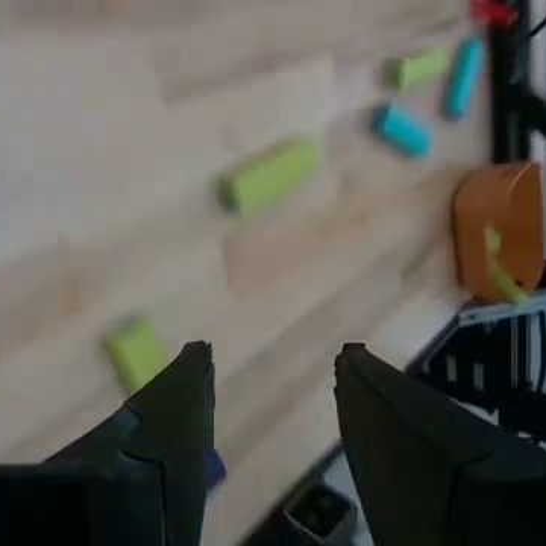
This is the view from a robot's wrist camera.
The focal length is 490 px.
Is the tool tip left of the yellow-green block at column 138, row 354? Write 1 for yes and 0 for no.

0

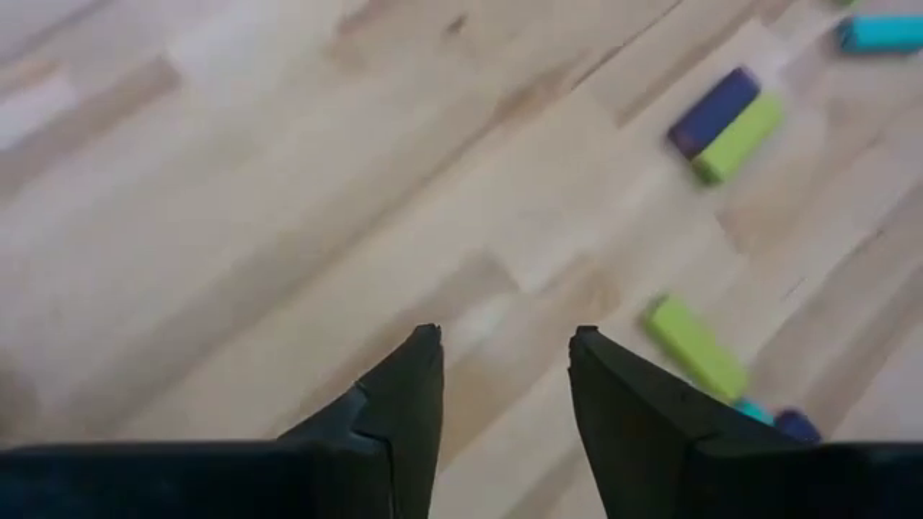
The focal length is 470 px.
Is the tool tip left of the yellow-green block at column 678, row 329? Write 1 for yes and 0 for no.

1

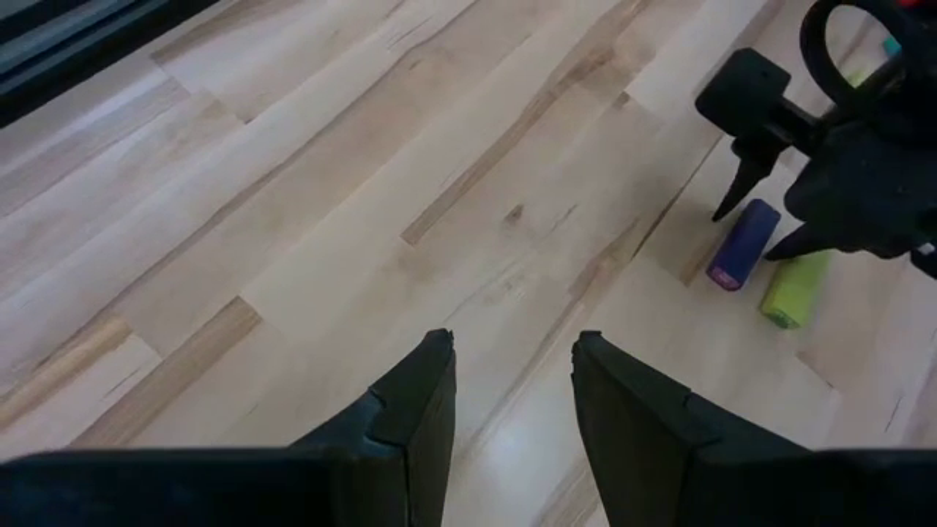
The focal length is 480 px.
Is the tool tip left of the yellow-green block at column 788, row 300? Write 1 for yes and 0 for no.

1

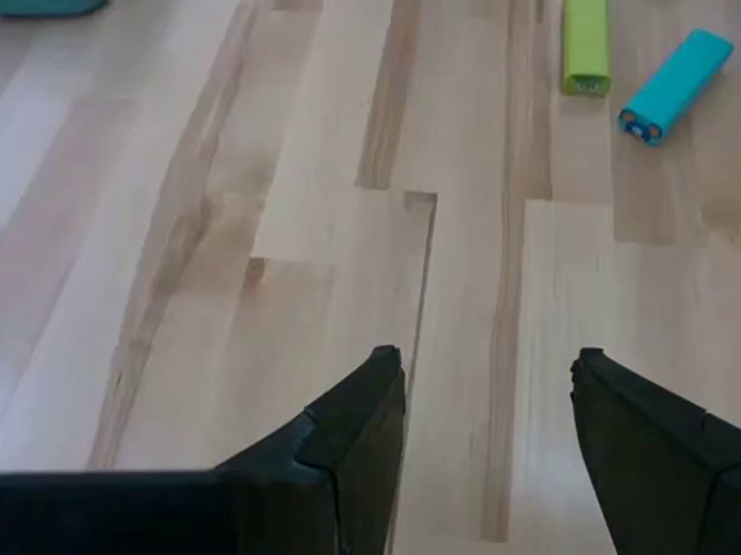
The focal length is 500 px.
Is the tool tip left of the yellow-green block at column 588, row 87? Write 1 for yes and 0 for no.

1

